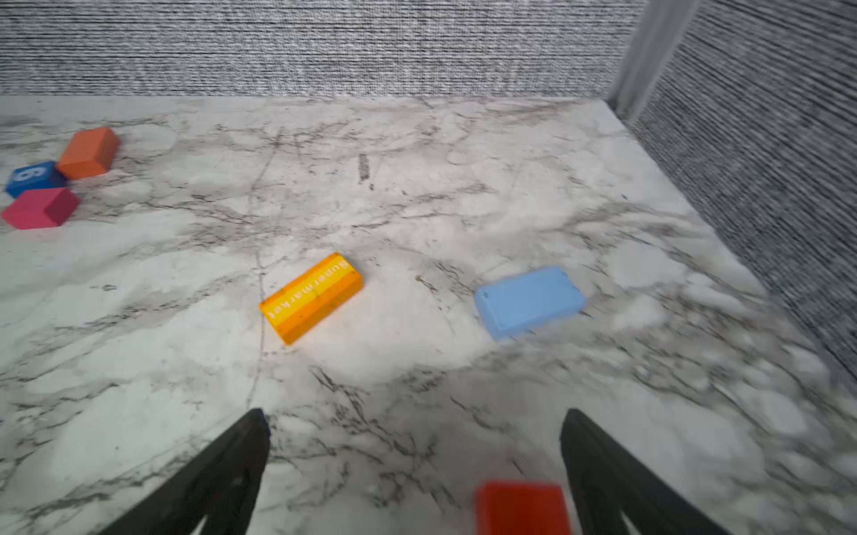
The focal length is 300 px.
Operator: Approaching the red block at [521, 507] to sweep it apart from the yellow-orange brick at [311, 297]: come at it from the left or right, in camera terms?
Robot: left
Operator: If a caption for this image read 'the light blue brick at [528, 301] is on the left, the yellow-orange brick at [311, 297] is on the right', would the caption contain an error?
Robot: yes
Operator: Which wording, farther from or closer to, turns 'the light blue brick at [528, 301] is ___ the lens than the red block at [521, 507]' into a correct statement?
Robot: farther from
